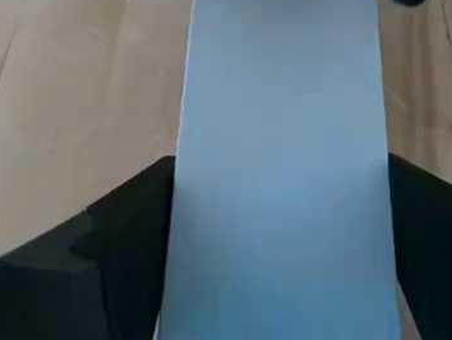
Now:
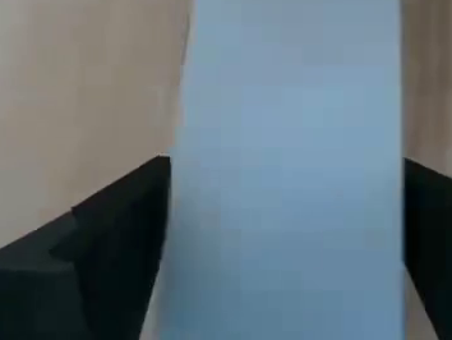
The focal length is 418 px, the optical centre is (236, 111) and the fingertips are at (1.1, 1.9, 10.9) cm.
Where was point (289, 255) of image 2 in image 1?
[281, 254]
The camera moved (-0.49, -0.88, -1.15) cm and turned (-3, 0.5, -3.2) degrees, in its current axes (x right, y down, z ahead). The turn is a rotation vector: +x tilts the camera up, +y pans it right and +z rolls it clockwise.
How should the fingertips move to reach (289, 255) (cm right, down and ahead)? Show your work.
In image 1: (281, 254)
Lens distortion: small
Without the rotation = (281, 254) rotated by (3, -0.5, 3.2) degrees = (269, 232)
Shift in y = 232 - 255 = -23 px
Pixels from centre = 232 - 111 = 121 px
Depth = (focal length * move down - pixels from centre * move ahead) / shift = (418 * (-0.88) - 121 * (-1.15)) / (-23) = (-367.84 - (-139.15)) / (-23) = -228.69 / (-23) = 9.9 cm
Right of the camera = (x - centre x) * depth / focal length = (289 - 236) * 9.9 / 418 = 1.3 cm
Down from the camera = (y - centre y) * depth / focal length = (255 - 111) * 9.9 / 418 = 3.4 cm
Offset = (right, down, depth) - fingertips = (1.3, 3.4, 9.9) - (1.1, 1.9, 10.9) = (0.2, 1.5, -1.0) cm
Would the fingertips close on that exact spot? maybe
